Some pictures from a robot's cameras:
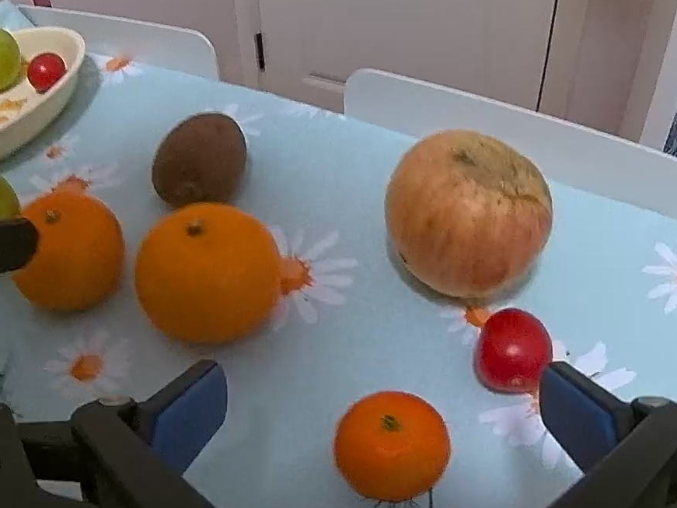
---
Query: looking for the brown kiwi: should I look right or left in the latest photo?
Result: left
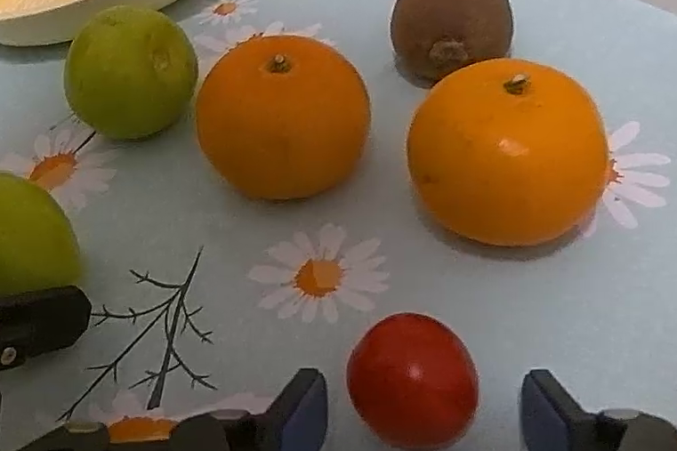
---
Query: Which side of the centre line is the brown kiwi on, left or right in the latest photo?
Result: right
